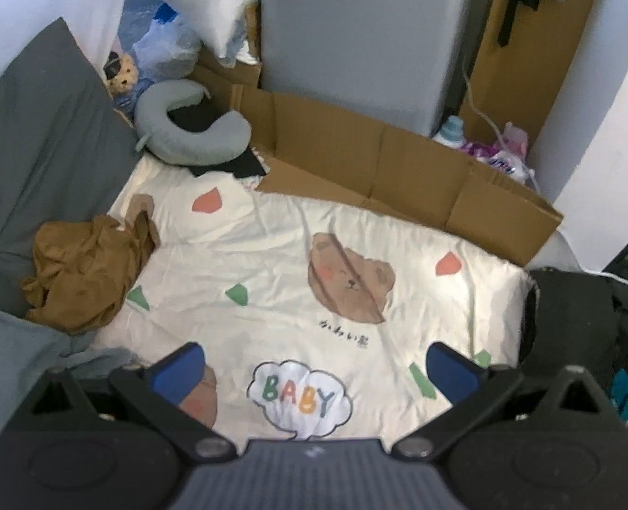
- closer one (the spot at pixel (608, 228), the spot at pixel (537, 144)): The spot at pixel (608, 228)
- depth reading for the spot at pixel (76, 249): 58 centimeters
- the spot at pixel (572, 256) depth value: 65 centimeters
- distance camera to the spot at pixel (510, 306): 67 centimeters
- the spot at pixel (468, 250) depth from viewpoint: 75 centimeters
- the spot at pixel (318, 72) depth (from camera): 74 centimeters
